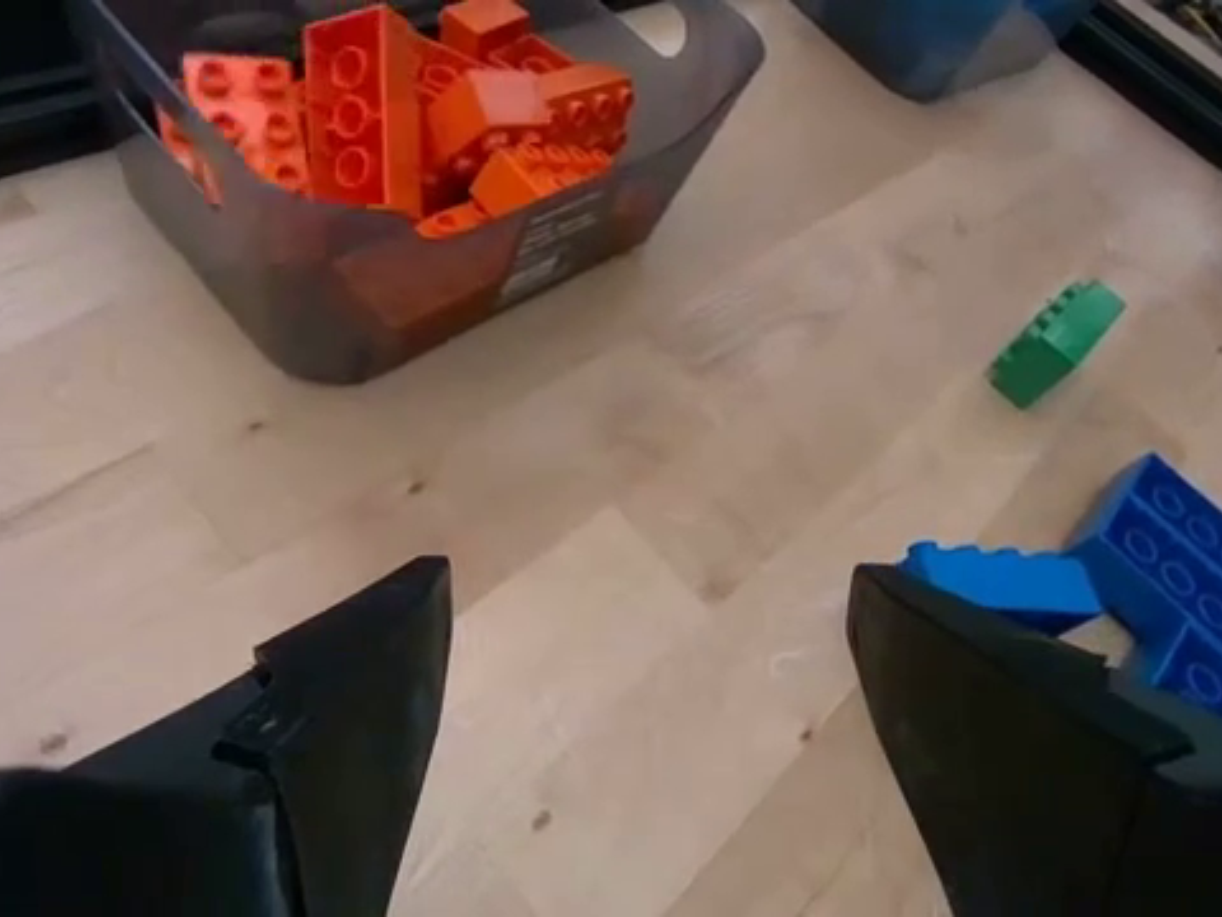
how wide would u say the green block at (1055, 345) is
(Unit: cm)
2.6 centimeters
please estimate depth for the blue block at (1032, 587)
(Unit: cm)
26.4 centimeters
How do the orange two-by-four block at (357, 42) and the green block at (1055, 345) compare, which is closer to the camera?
the orange two-by-four block
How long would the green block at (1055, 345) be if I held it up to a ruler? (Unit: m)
0.068 meters
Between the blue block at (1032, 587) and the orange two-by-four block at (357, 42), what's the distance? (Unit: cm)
27.7 centimeters
